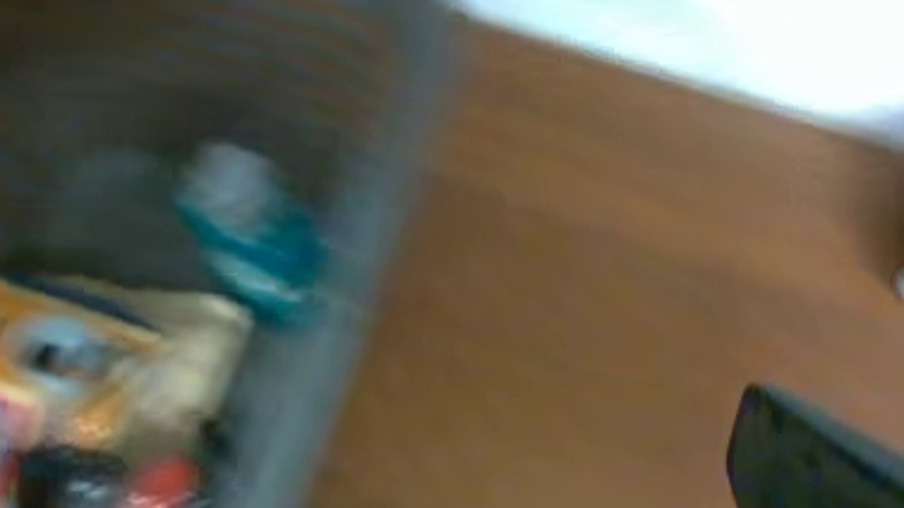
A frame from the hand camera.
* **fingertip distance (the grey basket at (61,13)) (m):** 0.423
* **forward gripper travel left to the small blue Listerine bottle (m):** 0.281
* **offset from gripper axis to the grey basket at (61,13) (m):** left: 0.174, down: 0.054
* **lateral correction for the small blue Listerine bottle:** left
